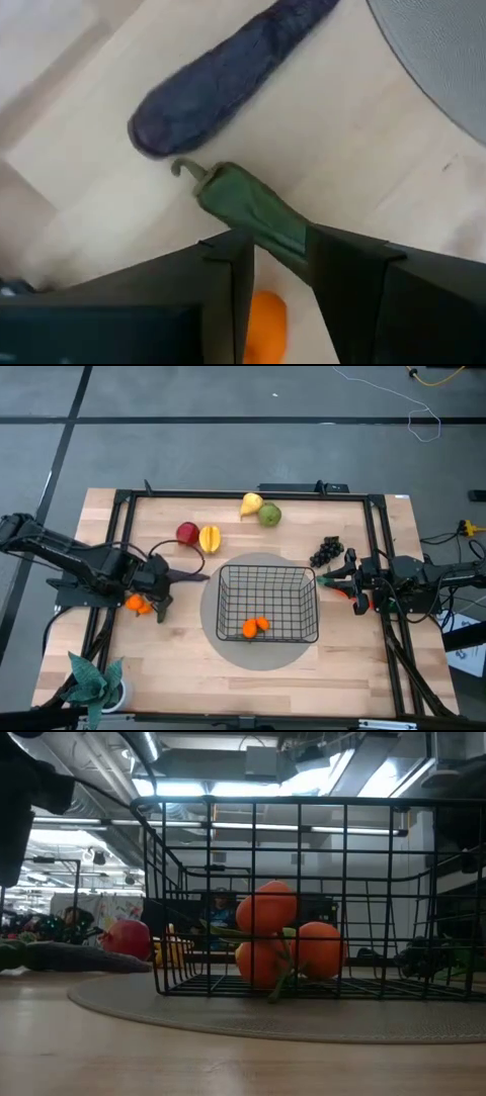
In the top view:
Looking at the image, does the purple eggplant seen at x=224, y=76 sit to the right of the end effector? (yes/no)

No.

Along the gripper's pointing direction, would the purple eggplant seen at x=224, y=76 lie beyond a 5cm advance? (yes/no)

Yes.

